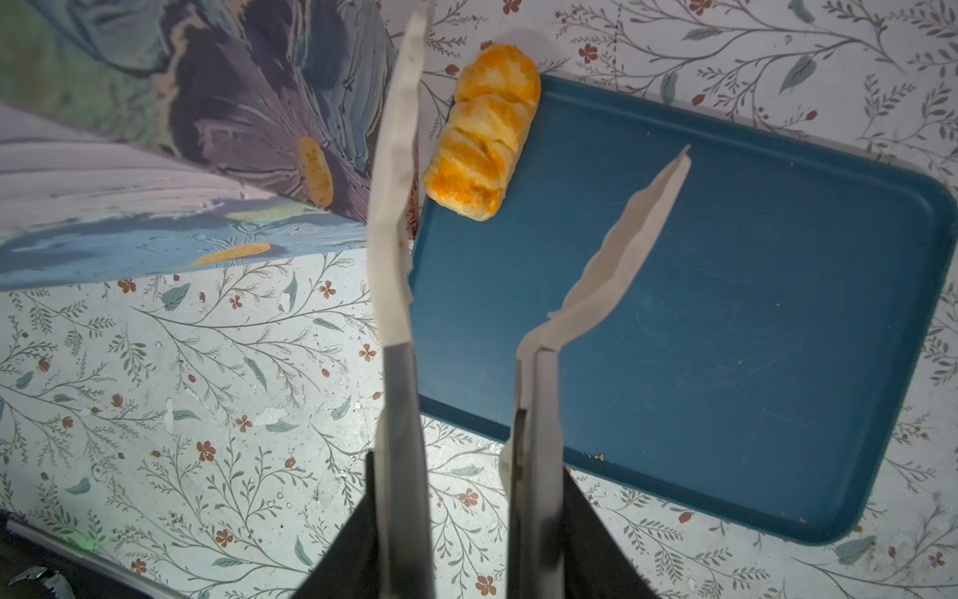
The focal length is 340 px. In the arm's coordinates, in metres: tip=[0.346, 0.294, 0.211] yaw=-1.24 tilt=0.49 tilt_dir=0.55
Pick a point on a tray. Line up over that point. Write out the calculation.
Tray: pixel (725, 311)
Going straight down, the gripper lands at: (498, 359)
Error right in the image ≈ 0.176 m
Error up in the image ≈ 0.037 m
Image right, in the arm's axes = (cos(yaw), sin(yaw)) = (cos(-1.24), sin(-1.24)) = (0.325, -0.946)
Image up, in the arm's axes = (-sin(yaw), cos(yaw)) = (0.946, 0.325)
Move = error right · image right + error up · image up = 0.176 · (0.325, -0.946) + 0.037 · (0.946, 0.325) = (0.092, -0.154) m
Goal = tip + move = (0.346, 0.294) + (0.092, -0.154) = (0.438, 0.140) m
Length of the move = √(0.092² + (-0.154)²) = 0.179 m
Lined up to begin with (within 0.02 m)? 0.179 ≥ 0.02, so no
